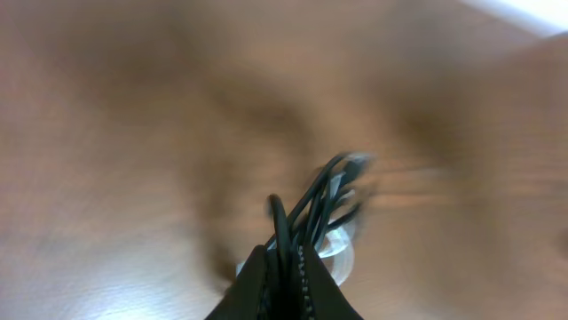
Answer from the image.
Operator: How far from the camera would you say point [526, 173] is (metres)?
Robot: 0.473 metres
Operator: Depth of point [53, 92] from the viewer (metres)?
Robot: 0.187 metres
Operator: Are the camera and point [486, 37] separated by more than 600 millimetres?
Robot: no
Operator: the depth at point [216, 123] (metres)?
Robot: 0.237 metres
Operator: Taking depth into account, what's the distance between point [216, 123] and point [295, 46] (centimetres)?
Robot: 10.7 centimetres
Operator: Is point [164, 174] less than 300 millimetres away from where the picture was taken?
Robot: yes
